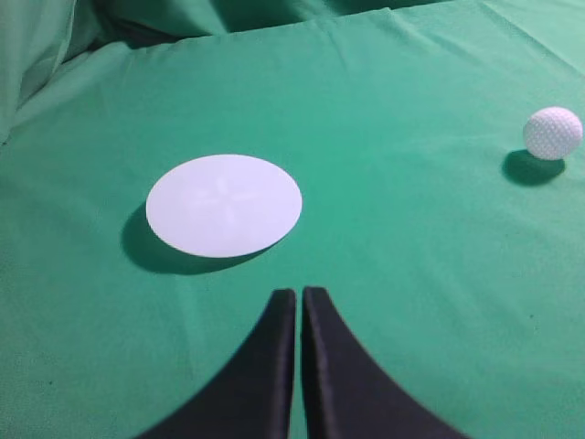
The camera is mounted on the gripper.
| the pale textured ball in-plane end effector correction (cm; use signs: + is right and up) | [+18.7, +0.4] |
